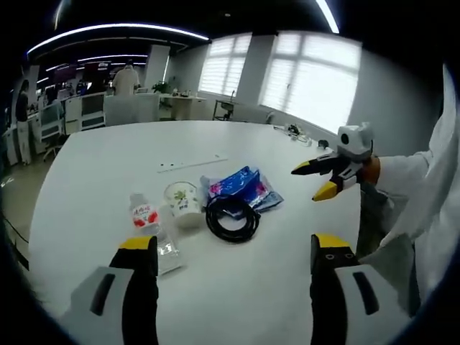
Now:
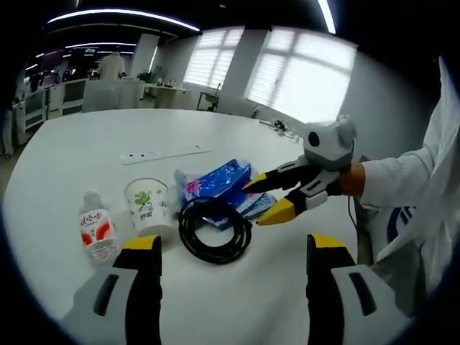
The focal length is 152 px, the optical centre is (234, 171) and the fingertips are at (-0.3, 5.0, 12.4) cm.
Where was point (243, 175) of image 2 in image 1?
[253, 178]
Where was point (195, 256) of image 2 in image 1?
[218, 237]
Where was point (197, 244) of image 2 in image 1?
[220, 228]
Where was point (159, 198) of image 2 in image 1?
[191, 195]
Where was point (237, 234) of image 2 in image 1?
[248, 222]
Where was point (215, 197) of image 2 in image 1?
[233, 194]
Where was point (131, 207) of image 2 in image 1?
[171, 202]
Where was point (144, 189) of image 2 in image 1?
[181, 189]
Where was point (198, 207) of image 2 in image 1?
[219, 202]
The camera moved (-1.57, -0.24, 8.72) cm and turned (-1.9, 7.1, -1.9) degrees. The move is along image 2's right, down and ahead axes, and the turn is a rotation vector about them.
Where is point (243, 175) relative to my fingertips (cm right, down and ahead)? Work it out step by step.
In image 1: (253, 178)
Lens distortion: small
Without the rotation = (253, 178) rotated by (1.9, -7.1, 1.9) degrees = (234, 173)
Disparity in x = 234 − 243 = -9 px, too small to triangulate
Estimated depth ≈ 28.9 cm
Right of the camera = (x − centre x) × depth ÷ focal length = (243 − 234) × 28.9 ÷ 152 = 1.7 cm
Down from the camera = (y − centre y) × depth ÷ focal length = (175 − 171) × 28.9 ÷ 152 = 0.8 cm
Offset = (right, down, depth) − fingertips = (1.7, 0.8, 28.9) − (-0.3, 5.0, 12.4) = (2.0, -4.2, 16.5) cm
Between the fingers? no
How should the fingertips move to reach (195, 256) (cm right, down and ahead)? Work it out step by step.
In image 1: (218, 237)
Lens distortion: too large to triangulate
Estimated depth ≈ 18.8 cm
Right of the camera ≈ -5.6 cm
Down from the camera ≈ 12.3 cm
Offset = (right, down, depth) − fingertips = (-5.6, 12.3, 18.8) − (-0.3, 5.0, 12.4) = (-5.3, 7.3, 6.4) cm
Between the fingers? no
